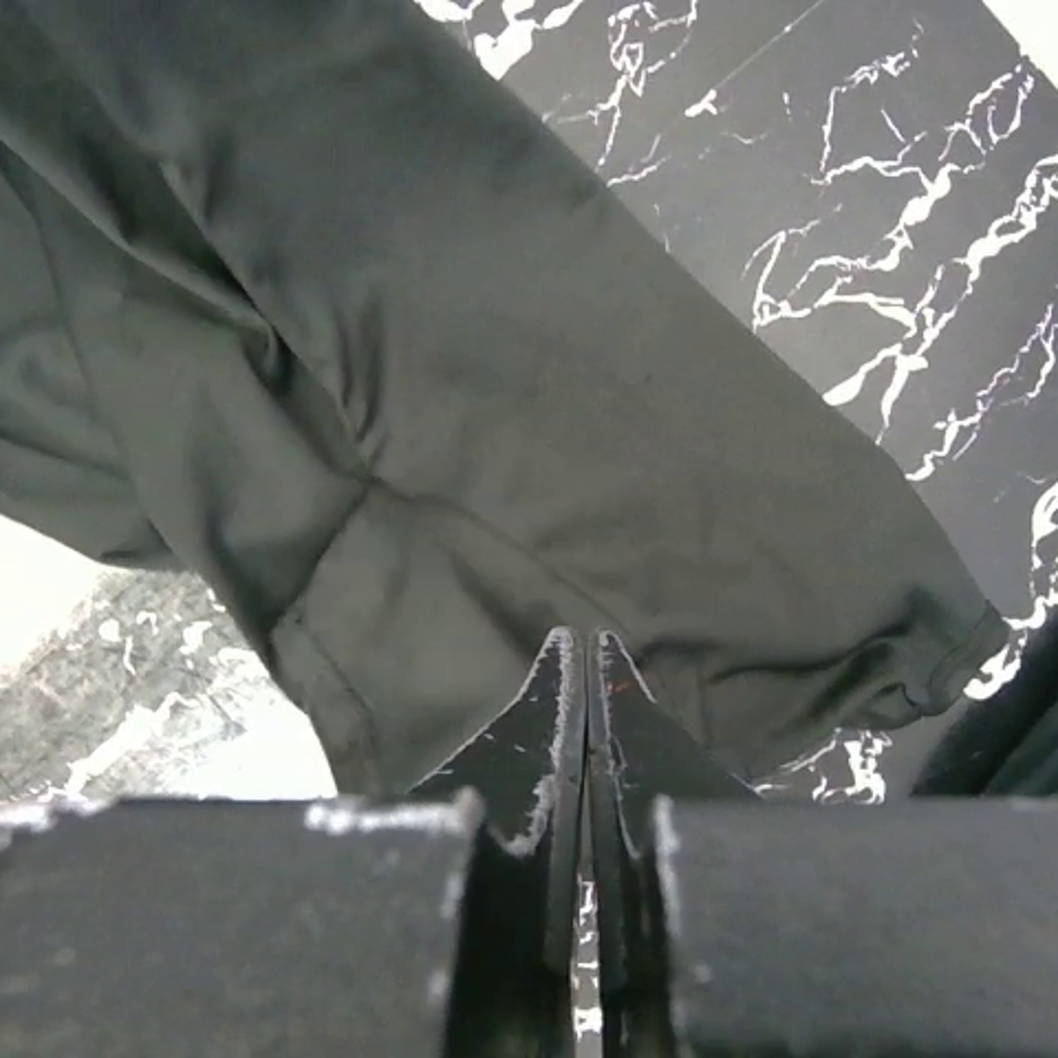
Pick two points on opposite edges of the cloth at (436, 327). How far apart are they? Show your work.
True span ≈ 21.1 cm
Edge pixels: (231, 609), (566, 150)
Span in pixels = sqrt((566 - 231)^2 + (609 - 150)^2) = 568 px
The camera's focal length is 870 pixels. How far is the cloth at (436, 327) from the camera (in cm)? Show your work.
Distance from the camera = focal length * true span / span in pixels = 870 * 21.1 / 568 = 32.3 cm
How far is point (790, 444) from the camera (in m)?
0.340
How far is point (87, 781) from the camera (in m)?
0.314
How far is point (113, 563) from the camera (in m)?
0.318
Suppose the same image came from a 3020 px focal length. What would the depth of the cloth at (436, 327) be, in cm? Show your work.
Distance from the camera = focal length * true span / span in pixels = 3020 * 21.1 / 568 = 112.2 cm
